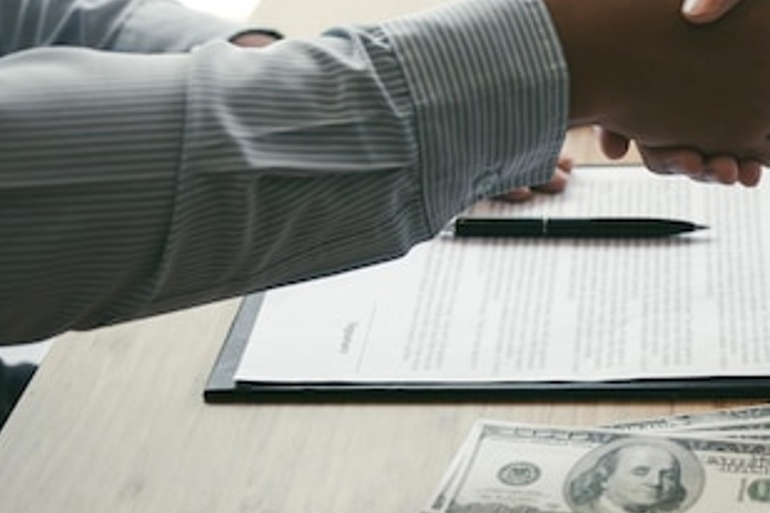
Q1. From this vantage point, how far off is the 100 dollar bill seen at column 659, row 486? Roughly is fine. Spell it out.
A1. ninety-seven centimetres

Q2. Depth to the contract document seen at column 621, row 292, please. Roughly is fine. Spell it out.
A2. one hundred nine centimetres

